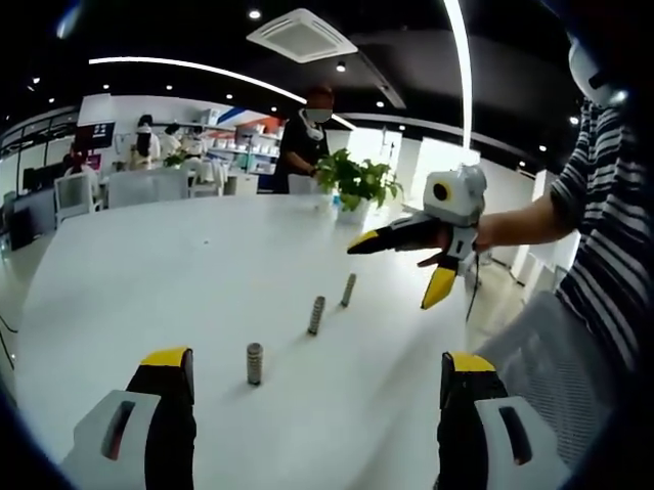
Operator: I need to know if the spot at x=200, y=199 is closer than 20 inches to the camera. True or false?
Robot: false
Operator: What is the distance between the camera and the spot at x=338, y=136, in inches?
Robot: 227 inches
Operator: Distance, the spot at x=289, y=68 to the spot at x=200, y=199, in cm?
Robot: 400 centimetres
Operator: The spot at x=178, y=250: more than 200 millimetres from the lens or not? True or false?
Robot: true
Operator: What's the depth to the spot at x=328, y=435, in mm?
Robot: 140 millimetres
